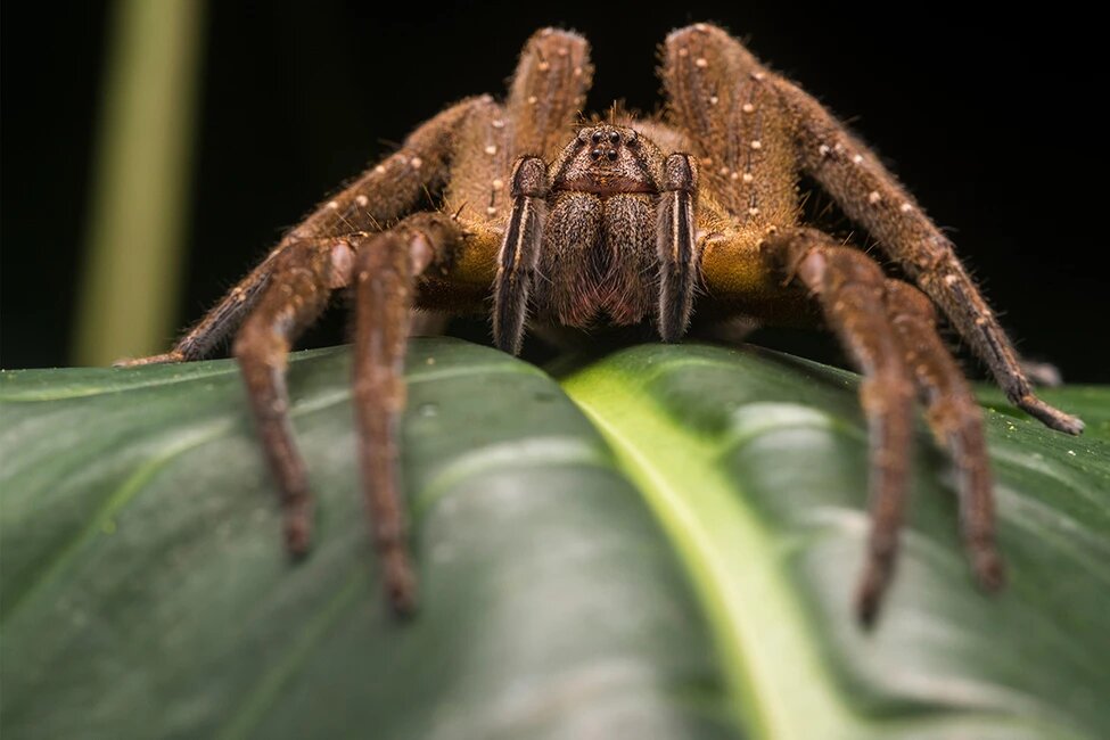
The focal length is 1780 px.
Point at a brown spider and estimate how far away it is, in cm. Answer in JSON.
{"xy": [624, 270], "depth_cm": 15.2}
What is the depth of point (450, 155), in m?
0.18
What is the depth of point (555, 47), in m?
0.18
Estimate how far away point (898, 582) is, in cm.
10.6
